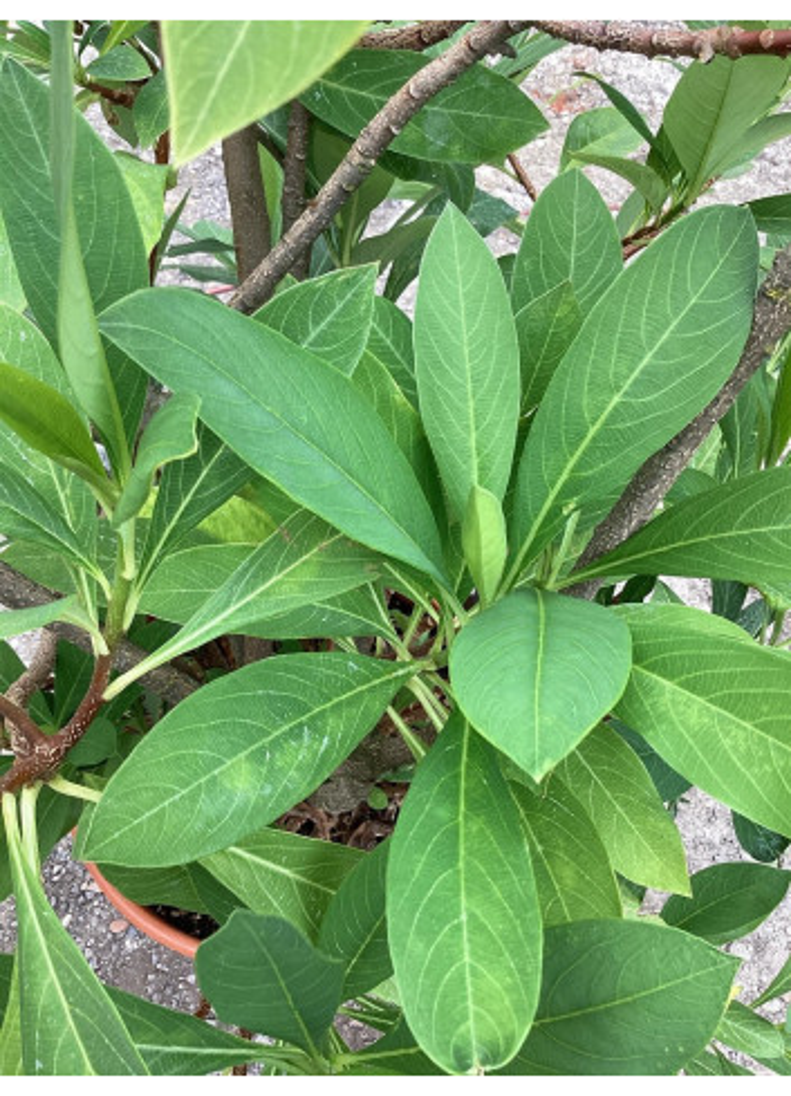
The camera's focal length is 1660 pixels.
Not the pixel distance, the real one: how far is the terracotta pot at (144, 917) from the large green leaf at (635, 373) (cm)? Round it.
50
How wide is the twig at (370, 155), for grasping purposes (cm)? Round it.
1
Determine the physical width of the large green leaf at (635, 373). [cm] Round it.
5
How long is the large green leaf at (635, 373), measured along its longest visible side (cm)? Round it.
15
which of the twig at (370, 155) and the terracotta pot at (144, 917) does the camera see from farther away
terracotta pot
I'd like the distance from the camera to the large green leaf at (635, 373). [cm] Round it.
60
